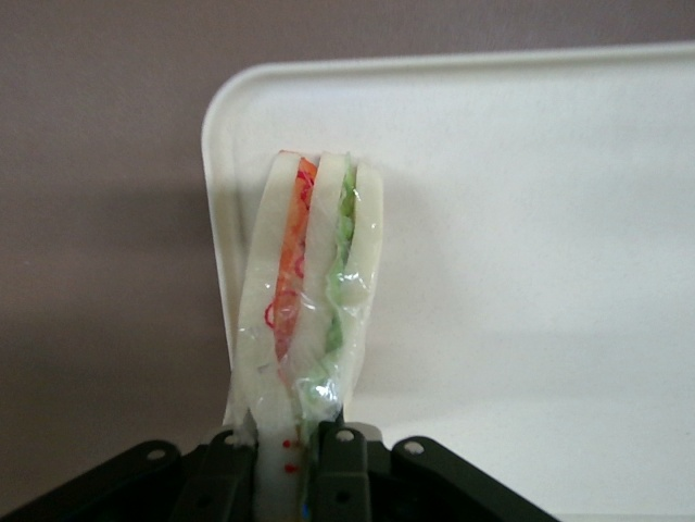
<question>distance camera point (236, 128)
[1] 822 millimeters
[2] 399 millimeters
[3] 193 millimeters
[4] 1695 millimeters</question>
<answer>[3] 193 millimeters</answer>
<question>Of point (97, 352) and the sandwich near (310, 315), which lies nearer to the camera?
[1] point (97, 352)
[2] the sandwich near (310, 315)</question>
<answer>[2] the sandwich near (310, 315)</answer>
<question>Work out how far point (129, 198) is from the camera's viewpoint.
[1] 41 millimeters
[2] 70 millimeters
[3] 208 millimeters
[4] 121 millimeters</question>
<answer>[3] 208 millimeters</answer>
